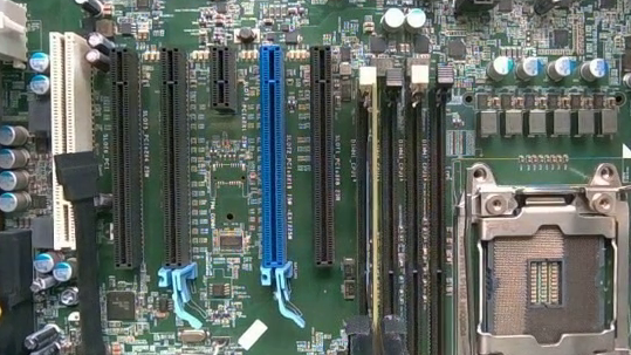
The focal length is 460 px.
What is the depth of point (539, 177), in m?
0.199
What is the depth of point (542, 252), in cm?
19.7
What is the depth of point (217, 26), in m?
0.194
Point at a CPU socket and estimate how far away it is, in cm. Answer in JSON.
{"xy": [543, 271], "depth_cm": 19.8}
